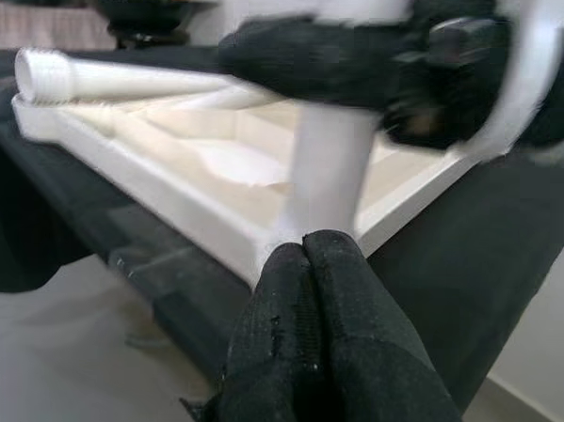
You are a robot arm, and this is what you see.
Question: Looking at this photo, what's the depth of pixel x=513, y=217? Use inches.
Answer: 15.9 in

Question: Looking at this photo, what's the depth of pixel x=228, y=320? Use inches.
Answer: 8.9 in

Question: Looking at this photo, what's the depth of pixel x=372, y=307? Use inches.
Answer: 2.5 in

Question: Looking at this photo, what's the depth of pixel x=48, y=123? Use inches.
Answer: 14.7 in

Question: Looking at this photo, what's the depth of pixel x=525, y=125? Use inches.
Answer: 5.2 in

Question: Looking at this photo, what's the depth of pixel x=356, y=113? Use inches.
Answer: 6.0 in

